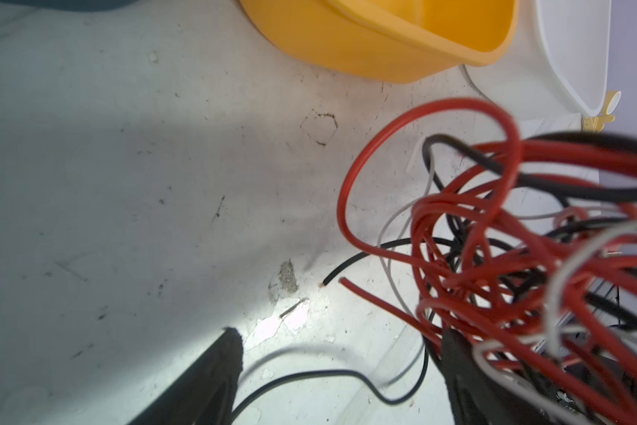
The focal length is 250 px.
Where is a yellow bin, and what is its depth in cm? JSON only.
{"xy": [387, 30], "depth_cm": 9.6}
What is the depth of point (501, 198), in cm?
7.6
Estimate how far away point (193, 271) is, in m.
0.12
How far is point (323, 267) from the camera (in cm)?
15.4
